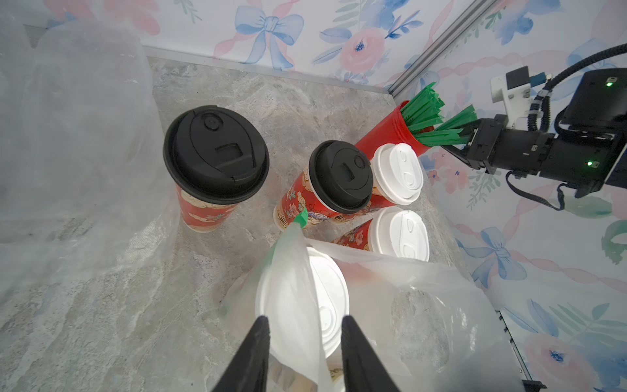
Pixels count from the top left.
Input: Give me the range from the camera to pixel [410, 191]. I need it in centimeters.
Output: 30.1 centimeters
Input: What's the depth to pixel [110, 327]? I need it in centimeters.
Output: 24.6 centimeters
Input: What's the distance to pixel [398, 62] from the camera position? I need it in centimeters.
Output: 67.1 centimeters
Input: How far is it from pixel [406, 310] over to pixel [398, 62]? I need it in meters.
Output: 0.649 meters
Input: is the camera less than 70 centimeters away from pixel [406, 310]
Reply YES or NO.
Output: YES
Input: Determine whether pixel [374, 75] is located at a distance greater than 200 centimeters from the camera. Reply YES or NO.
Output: NO
